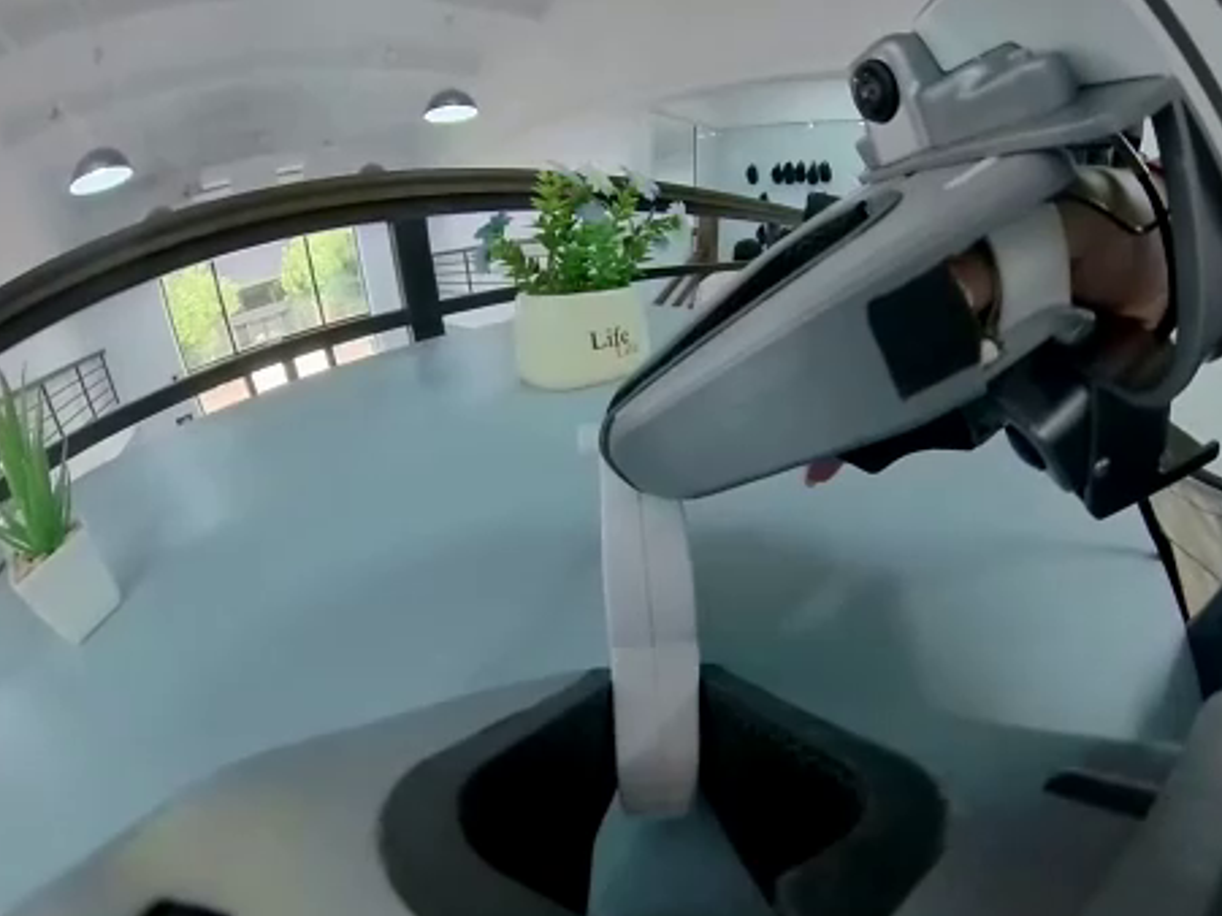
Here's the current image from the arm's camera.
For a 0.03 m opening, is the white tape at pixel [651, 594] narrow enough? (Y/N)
Y
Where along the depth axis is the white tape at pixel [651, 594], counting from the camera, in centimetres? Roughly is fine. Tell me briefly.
The estimated depth of the white tape at pixel [651, 594] from the camera is 8 cm.
